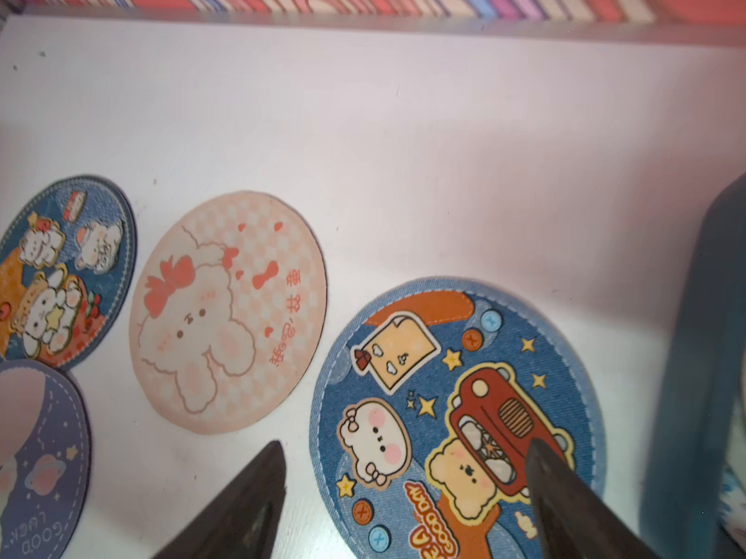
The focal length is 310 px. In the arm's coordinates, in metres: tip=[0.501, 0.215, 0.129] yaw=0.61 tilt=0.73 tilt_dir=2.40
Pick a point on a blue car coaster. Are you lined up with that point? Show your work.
Blue car coaster: at (456, 387)
Going straight down, the gripper lands at: (444, 408)
Error right in the picture ≈ 0.008 m
Error up in the picture ≈ 0.011 m
Picture right, in the arm's axes = (cos(yaw), sin(yaw)) = (cos(0.61), sin(0.61)) = (0.820, 0.573)
Picture up, in the arm's axes = (-sin(yaw), cos(yaw)) = (-0.573, 0.820)
Move = error right × picture right + error up × picture up = 0.008 × (0.820, 0.573) + 0.011 × (-0.573, 0.820) = (0.000, 0.014) m
Target = tip + move = (0.501, 0.215) + (0.000, 0.014) = (0.501, 0.229) m
Distance to move = √(0.000² + 0.014²) = 0.014 m
Lined up (within 0.02 m)? 0.014 < 0.02, so yes
